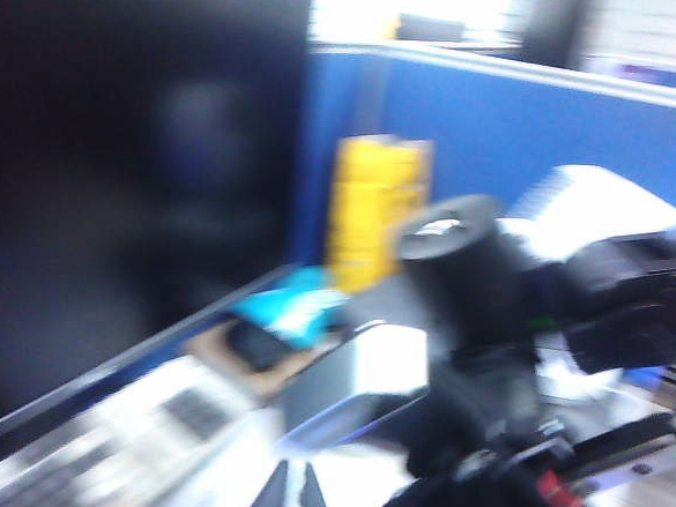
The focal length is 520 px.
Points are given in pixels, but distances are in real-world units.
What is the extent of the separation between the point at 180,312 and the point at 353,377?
0.414 m

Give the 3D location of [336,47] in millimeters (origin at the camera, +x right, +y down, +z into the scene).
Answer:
(-2, -322, 825)

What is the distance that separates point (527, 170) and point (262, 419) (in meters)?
0.570

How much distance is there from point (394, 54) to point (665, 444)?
85.3 centimetres

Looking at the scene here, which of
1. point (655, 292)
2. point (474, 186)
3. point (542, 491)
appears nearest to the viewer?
point (542, 491)

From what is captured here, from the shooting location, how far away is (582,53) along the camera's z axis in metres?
0.979

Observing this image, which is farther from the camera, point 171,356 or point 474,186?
point 474,186

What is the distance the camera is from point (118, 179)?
1.419 feet

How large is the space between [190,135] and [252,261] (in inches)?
7.76

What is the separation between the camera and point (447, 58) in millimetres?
881

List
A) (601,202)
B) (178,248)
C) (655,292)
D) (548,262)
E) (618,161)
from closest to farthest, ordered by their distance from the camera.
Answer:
1. (655,292)
2. (548,262)
3. (178,248)
4. (601,202)
5. (618,161)

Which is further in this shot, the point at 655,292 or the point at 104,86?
the point at 104,86

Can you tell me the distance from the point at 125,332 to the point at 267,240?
0.678 ft

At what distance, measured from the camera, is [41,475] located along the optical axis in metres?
0.531

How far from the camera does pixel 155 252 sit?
49.6 centimetres

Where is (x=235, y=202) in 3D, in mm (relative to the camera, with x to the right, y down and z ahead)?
(-111, -55, 568)

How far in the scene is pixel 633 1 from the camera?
77.32 inches

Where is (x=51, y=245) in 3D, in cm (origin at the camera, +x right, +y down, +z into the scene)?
(-21.6, -0.6, 40.2)

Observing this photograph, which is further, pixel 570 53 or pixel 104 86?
pixel 570 53

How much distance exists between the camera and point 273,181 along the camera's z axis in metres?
0.612

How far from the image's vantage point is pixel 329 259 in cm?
103.8

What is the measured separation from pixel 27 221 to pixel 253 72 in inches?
9.88

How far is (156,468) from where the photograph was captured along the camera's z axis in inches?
22.37
